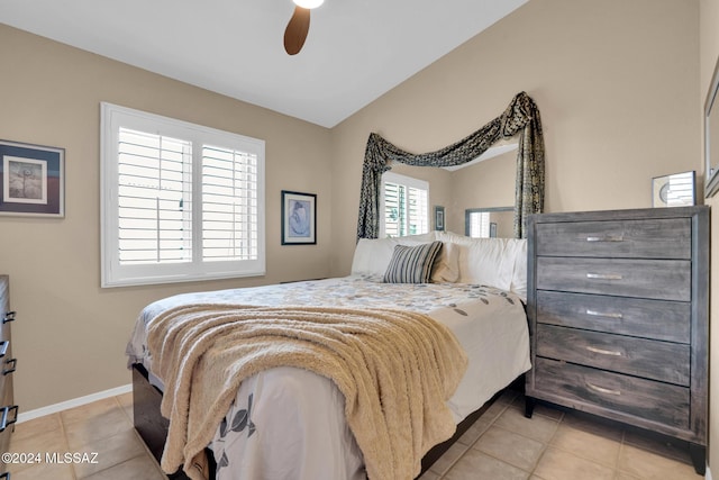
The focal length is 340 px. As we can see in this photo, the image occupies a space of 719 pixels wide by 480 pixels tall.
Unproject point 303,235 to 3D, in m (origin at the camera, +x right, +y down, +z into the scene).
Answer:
(-0.62, -0.05, 3.80)

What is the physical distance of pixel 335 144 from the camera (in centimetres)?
407

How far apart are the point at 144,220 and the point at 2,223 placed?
29.9 inches

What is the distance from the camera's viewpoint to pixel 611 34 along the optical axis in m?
2.25

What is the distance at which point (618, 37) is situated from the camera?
223 centimetres

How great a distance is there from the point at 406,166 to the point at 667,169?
6.46 ft

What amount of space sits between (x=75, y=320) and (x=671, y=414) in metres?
3.62

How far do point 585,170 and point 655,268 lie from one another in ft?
2.85

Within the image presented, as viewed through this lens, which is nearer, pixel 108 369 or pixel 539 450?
pixel 539 450

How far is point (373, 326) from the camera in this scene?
1271 millimetres

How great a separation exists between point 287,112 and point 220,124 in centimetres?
74

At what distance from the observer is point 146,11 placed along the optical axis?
217 centimetres

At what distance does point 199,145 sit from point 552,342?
3054mm

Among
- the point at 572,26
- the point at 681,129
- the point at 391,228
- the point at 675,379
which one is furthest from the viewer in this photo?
the point at 391,228

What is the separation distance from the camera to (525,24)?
2.62m

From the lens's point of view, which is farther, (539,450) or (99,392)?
(99,392)

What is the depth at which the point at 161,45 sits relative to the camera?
2.46 m

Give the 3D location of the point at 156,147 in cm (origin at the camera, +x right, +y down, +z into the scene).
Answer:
(-161, -73, 272)

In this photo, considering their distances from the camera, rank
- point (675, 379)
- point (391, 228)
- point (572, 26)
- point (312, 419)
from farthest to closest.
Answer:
1. point (391, 228)
2. point (572, 26)
3. point (675, 379)
4. point (312, 419)

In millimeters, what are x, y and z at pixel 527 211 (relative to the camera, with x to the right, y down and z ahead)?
(1215, -203, 2480)

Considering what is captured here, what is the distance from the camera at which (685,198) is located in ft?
6.29

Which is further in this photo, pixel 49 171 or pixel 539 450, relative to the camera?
pixel 49 171

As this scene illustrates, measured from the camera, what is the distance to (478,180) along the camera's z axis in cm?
288
